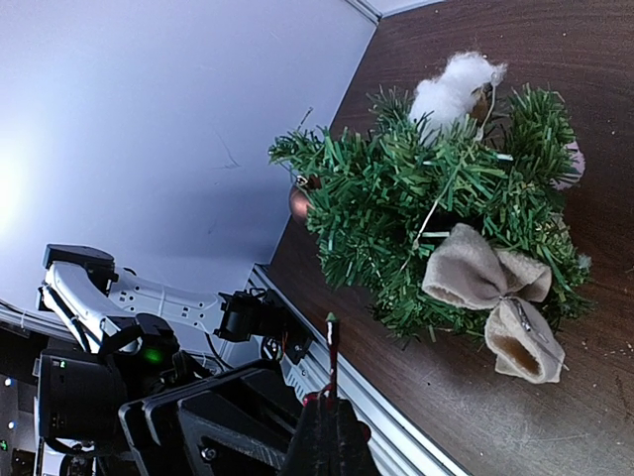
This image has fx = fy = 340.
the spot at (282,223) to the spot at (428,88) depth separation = 662 millimeters
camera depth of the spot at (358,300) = 515 millimeters
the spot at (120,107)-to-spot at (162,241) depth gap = 128 millimeters
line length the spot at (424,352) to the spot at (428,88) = 333 millimeters
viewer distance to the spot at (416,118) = 159 millimeters
